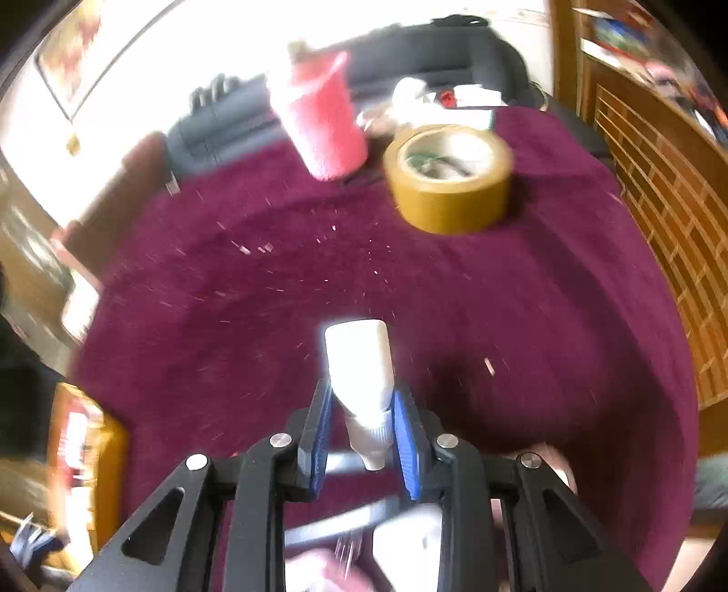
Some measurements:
The camera sees point (334, 297) at a depth of 0.221 m.
Point (416, 184) lies at roughly 0.188 m from the camera.
Measured from the camera, the farther of point (578, 185) and point (122, 365) is point (122, 365).
As the crow flies, point (334, 297) to point (416, 184) is 0.108 m.
The z-distance from the camera to point (334, 534) is 0.135 m.
By my estimate, point (522, 247) is 0.189 m from the camera.
